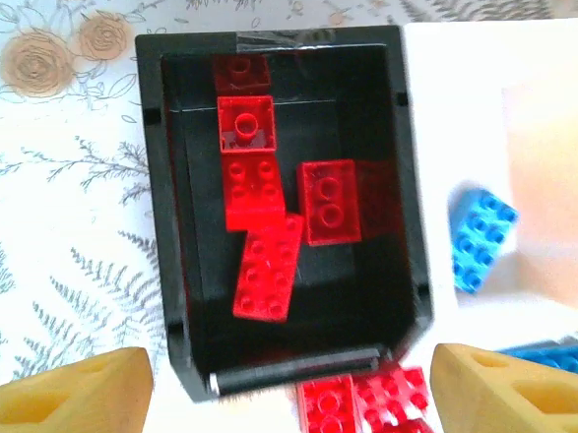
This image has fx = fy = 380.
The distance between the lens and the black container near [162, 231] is 16.0 cm.
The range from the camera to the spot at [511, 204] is 27.3 cm.
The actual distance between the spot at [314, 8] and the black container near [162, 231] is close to 18.4 cm.
